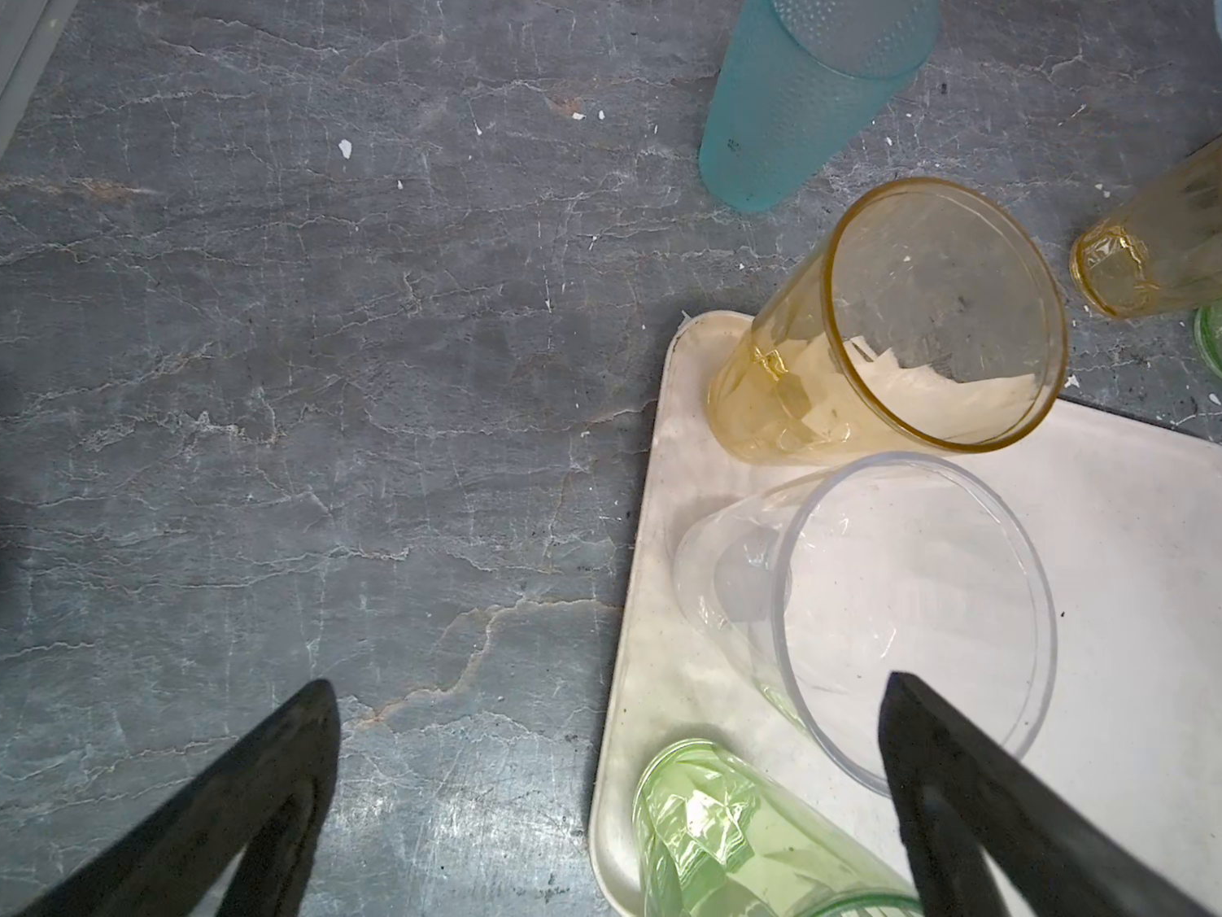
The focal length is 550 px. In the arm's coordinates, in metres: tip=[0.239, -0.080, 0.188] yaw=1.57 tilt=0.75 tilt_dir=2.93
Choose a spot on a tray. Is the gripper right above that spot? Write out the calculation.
Tray: pixel (1158, 748)
Going straight down, the gripper lands at: (541, 619)
Error right in the picture ≈ 0.341 m
Error up in the picture ≈ -0.070 m
Picture right, in the arm's axes = (cos(yaw), sin(yaw)) = (cos(1.57), sin(1.57)) = (0.001, 1.000)
Picture up, in the arm's axes = (-sin(yaw), cos(yaw)) = (-1.000, 0.001)
Move = error right × picture right + error up × picture up = 0.341 × (0.001, 1.000) + (-0.070) × (-1.000, 0.001) = (0.070, 0.341) m
Goal = tip + move = (0.239, -0.080) + (0.070, 0.341) = (0.309, 0.261) m
Distance to move = √(0.070² + 0.341²) = 0.348 m
Lined up (within 0.02 m)? 0.348 ≥ 0.02, so no
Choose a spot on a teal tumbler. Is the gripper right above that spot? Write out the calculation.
Teal tumbler: pixel (800, 57)
Going straight down, the gripper lands at: (541, 619)
Error right in the picture ≈ 0.088 m
Error up in the picture ≈ 0.206 m
Picture right, in the arm's axes = (cos(yaw), sin(yaw)) = (cos(1.57), sin(1.57)) = (0.001, 1.000)
Picture up, in the arm's axes = (-sin(yaw), cos(yaw)) = (-1.000, 0.001)
Move = error right × picture right + error up × picture up = 0.088 × (0.001, 1.000) + 0.206 × (-1.000, 0.001) = (-0.206, 0.088) m
Goal = tip + move = (0.239, -0.080) + (-0.206, 0.088) = (0.033, 0.008) m
Distance to move = √((-0.206)² + 0.088²) = 0.224 m
Lined up (within 0.02 m)? 0.224 ≥ 0.02, so no
